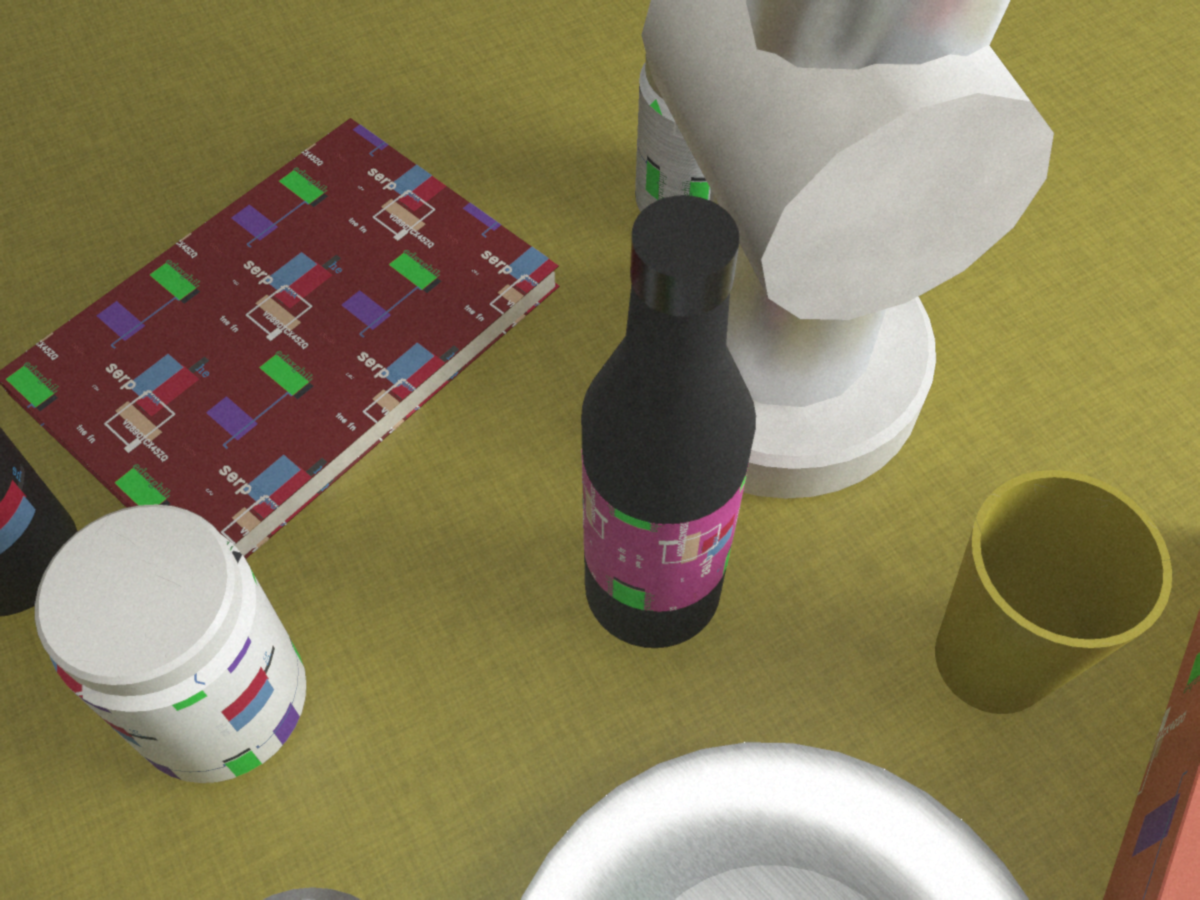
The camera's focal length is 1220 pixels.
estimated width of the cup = 67 mm
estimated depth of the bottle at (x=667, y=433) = 387 mm
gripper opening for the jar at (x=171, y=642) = 69 mm
